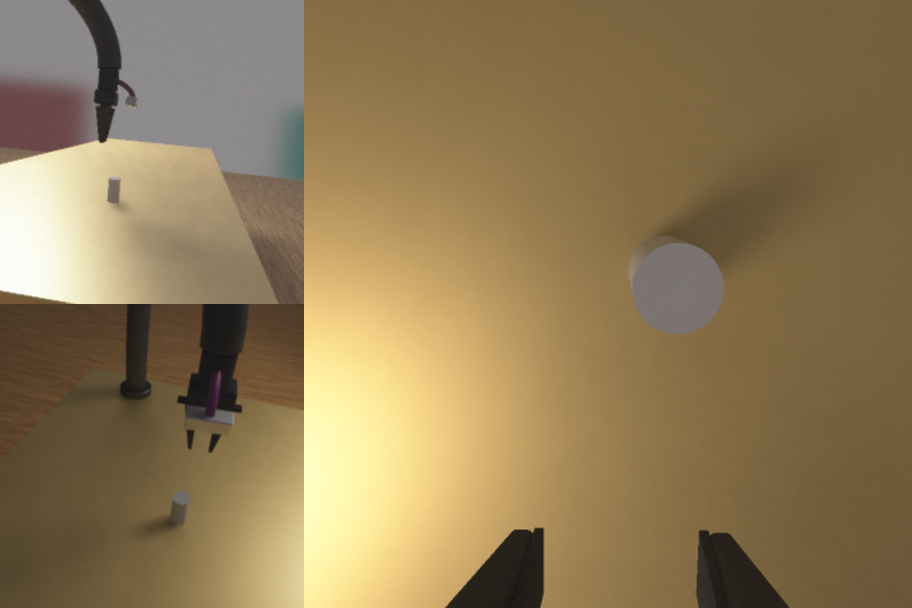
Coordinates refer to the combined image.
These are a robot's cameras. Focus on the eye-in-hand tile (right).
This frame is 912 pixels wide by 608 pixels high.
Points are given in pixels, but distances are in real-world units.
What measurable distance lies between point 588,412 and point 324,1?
0.20 m

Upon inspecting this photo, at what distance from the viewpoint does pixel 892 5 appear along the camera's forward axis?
0.22 metres

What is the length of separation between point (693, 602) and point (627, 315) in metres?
0.15

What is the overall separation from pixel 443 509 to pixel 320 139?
0.568ft

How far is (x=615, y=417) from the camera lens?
0.25m

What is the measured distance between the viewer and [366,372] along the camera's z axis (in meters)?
0.25

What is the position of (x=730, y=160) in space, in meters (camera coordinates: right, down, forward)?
(0.052, -0.062, 0.229)

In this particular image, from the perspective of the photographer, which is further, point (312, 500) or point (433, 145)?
point (312, 500)

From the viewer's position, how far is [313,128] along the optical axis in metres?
0.23

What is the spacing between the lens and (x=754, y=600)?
0.246 feet

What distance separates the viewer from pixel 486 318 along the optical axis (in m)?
0.24

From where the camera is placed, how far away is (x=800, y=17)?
219 mm

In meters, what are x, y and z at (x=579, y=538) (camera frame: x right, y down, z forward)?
(-0.013, 0.113, 0.259)

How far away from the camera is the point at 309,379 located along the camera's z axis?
0.25 metres

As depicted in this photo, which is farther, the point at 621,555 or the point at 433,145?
the point at 621,555

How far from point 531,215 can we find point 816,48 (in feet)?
0.45
